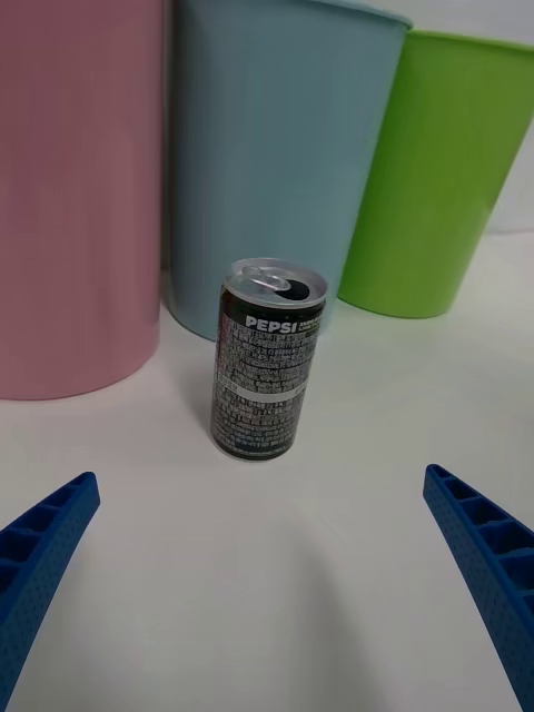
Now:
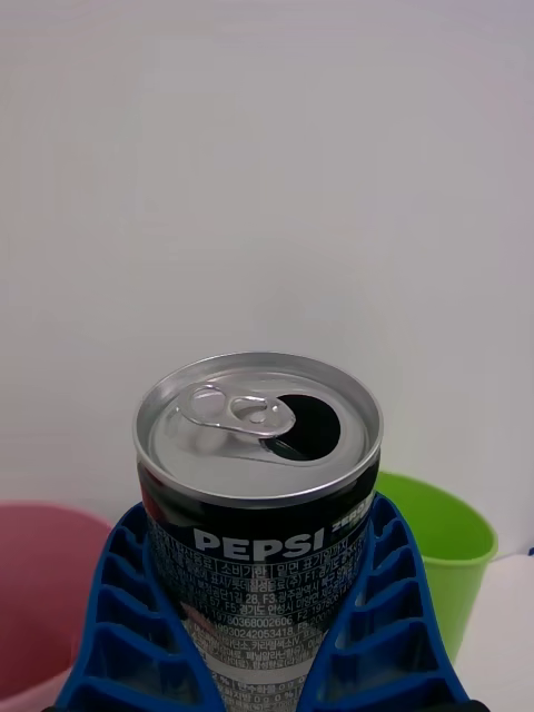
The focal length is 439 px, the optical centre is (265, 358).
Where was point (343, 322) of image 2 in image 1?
out of view
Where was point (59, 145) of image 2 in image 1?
out of view
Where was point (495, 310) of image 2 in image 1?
out of view
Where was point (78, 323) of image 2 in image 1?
out of view
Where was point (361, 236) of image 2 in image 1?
out of view
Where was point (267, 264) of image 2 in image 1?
out of view
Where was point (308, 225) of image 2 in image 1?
out of view
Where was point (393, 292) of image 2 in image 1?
out of view
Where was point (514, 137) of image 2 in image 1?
out of view
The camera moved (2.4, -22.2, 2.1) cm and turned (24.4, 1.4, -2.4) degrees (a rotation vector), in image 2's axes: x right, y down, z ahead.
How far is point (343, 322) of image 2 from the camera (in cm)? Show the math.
Same point in image 1: out of view, so can't triangulate
Depth ≈ 44.2 cm
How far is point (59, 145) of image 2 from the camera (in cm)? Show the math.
Same point in image 1: out of view, so can't triangulate
Depth ≈ 29.4 cm
